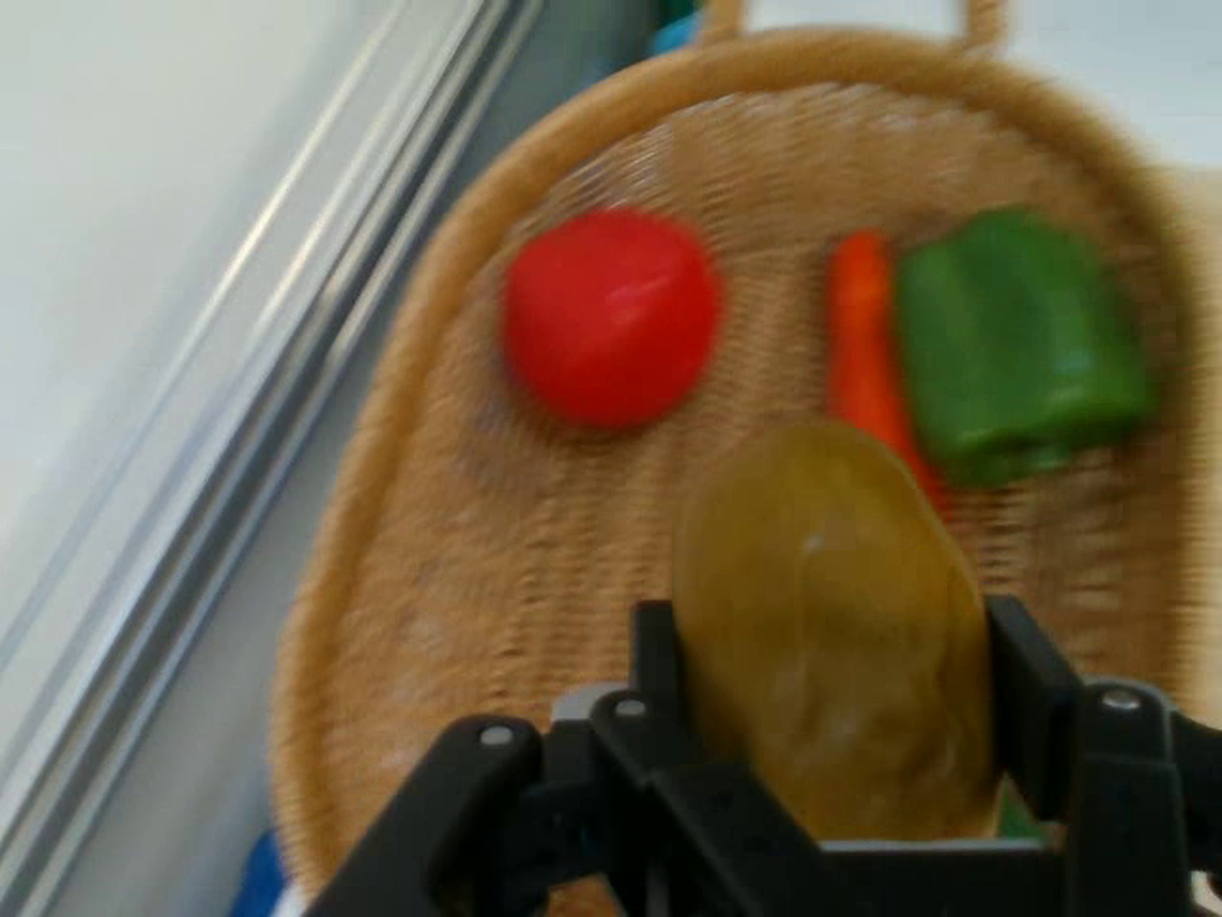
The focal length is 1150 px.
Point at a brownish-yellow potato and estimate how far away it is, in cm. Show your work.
Location: (829, 610)
Opposite edges: (684, 645), (987, 622)
Apparent span = sqrt((987 - 684)^2 + (645 - 622)^2) = 304 px
Physical span: about 4.4 cm
Distance = focal length * physical span / apparent span = 1150 * 4.4 / 304 = 16.6 cm
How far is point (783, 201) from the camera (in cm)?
45.1
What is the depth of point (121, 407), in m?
0.52
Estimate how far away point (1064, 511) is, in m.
0.39
